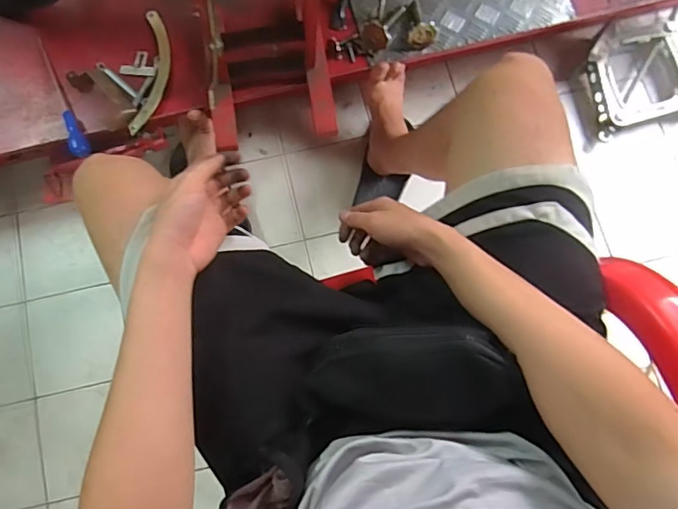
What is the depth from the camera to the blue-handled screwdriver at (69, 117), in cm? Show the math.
Edges: (38, 40), (90, 155)
Real size parallel to the image plane ≈ 23.1 cm
Size in the image = √((90 − 38)² + (155 − 40)²) = 126 px
Focal length ≈ 500 px
Depth = focal length × real size / size in the image = 500 × 23.1 / 126 = 91.7 cm
